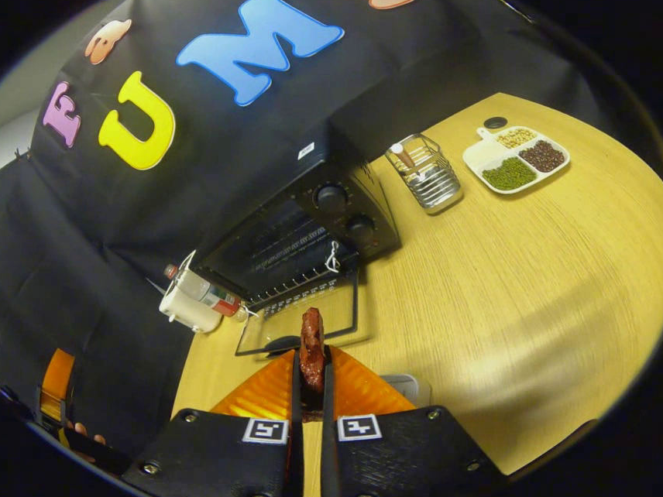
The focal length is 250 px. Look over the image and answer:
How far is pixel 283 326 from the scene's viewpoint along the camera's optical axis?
41.3 cm

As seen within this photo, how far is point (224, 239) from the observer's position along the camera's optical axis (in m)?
0.36

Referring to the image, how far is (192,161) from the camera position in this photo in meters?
0.59

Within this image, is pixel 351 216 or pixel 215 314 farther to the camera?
pixel 215 314

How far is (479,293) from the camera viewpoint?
233mm

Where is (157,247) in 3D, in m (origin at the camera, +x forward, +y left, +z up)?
(0.800, 0.671, 0.005)

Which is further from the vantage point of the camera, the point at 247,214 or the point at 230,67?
the point at 230,67

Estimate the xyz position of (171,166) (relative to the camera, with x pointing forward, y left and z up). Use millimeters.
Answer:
(598, 474, 284)

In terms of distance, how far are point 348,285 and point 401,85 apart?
516 mm

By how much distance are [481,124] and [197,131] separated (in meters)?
0.69

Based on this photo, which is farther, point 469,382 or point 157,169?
point 157,169

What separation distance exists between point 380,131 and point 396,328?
502 mm

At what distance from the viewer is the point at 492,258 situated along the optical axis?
246 millimetres

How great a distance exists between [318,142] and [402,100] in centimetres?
32.6

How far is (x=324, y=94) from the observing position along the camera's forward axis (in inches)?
18.79

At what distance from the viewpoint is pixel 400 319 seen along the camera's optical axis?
0.939 feet

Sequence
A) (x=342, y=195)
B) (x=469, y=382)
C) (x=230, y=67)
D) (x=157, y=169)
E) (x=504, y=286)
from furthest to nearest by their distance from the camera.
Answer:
(x=157, y=169), (x=230, y=67), (x=342, y=195), (x=504, y=286), (x=469, y=382)

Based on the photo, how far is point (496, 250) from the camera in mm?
247

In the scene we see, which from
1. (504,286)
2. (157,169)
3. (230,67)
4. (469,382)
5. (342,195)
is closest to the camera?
(469,382)

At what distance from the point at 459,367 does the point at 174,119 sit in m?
0.82

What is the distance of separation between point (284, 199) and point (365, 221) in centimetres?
10.9

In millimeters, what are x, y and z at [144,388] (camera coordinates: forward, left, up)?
(704, 817, -725)

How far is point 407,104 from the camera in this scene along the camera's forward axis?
480 mm
